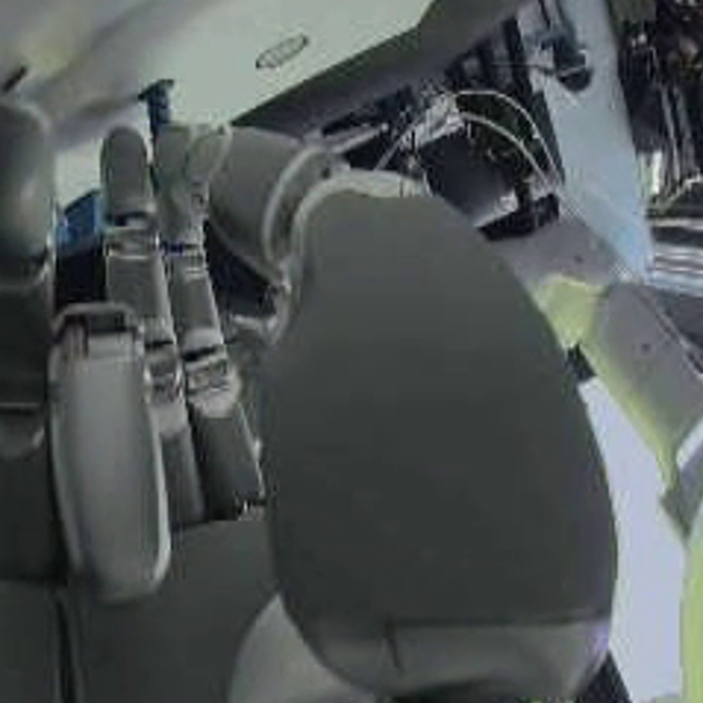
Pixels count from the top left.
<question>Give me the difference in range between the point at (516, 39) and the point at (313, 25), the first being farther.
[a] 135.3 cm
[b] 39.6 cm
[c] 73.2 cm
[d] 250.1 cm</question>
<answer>[b]</answer>
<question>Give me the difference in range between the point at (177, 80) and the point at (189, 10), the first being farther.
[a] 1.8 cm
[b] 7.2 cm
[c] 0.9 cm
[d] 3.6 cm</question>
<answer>[d]</answer>
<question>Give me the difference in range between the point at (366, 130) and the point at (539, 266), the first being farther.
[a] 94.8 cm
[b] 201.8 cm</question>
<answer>[a]</answer>
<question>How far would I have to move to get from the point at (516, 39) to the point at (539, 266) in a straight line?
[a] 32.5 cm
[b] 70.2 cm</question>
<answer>[a]</answer>
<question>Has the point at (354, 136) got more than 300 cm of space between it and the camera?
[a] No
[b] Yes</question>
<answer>[a]</answer>
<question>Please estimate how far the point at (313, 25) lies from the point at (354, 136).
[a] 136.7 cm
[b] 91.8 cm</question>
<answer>[a]</answer>
